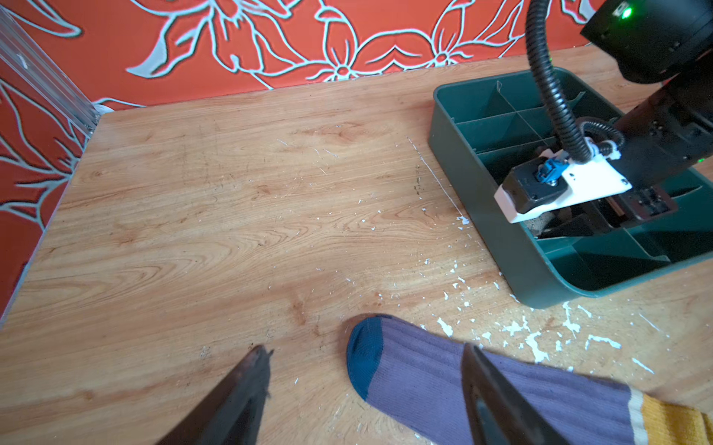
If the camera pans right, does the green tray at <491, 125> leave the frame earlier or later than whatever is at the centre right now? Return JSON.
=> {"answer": "later"}
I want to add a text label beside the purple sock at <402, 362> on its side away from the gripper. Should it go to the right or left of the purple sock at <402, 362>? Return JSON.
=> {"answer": "right"}
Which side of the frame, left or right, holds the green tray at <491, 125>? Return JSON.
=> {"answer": "right"}
